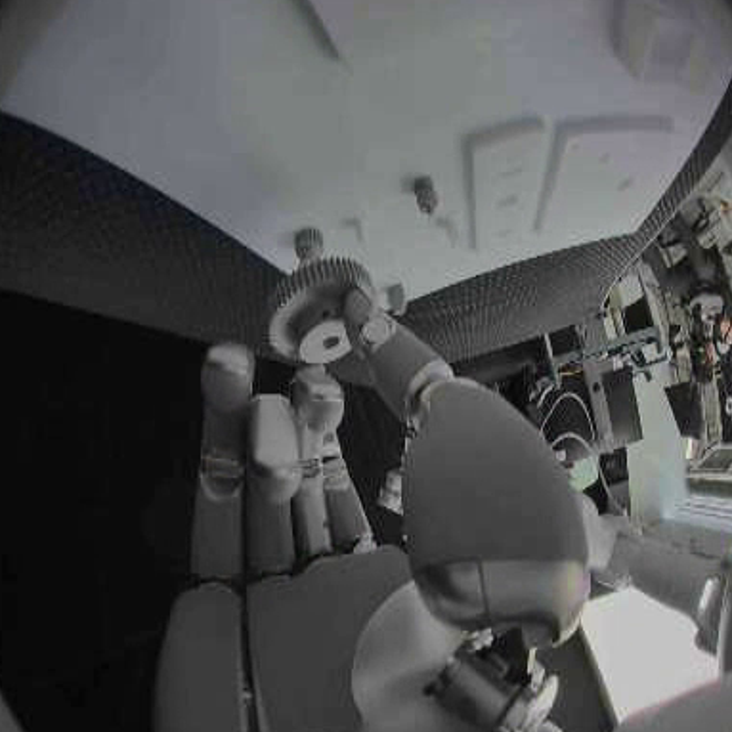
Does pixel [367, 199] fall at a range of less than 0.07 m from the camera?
no
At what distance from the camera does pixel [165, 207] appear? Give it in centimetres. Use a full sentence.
Pixel [165, 207] lies at roughly 12.5 cm from the camera.
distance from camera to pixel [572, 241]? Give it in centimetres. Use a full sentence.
Looking through the camera, pixel [572, 241] is about 22.7 cm away.
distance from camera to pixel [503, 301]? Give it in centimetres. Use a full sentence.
In this image, the depth of pixel [503, 301] is roughly 36.8 cm.
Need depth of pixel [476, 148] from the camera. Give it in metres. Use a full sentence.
The camera is separated from pixel [476, 148] by 0.129 m.
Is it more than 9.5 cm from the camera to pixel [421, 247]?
yes
